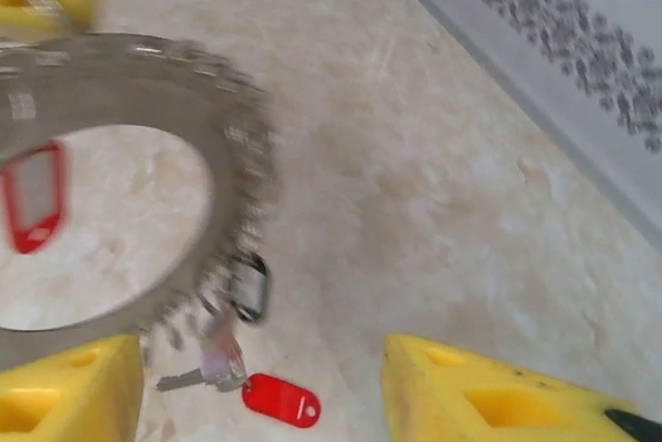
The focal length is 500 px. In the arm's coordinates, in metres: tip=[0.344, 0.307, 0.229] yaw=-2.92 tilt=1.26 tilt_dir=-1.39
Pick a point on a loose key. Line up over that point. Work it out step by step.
Loose key: pixel (280, 399)
Where the gripper would land: below the image
Error right in the image ≈ 0.039 m
Error up in the image ≈ 0.075 m
Image right, in the arm's axes = (cos(yaw), sin(yaw)) = (cos(-2.92), sin(-2.92)) = (-0.976, -0.220)
Image up, in the arm's axes = (-sin(yaw), cos(yaw)) = (0.220, -0.976)
Move = error right × image right + error up × image up = 0.039 × (-0.976, -0.220) + 0.075 × (0.220, -0.976) = (-0.022, -0.082) m
Target = tip + move = (0.344, 0.307) + (-0.022, -0.082) = (0.322, 0.225) m
Length of the move = √((-0.022)² + (-0.082)²) = 0.085 m
Lined up to begin with (within 0.02 m)? 0.085 ≥ 0.02, so no
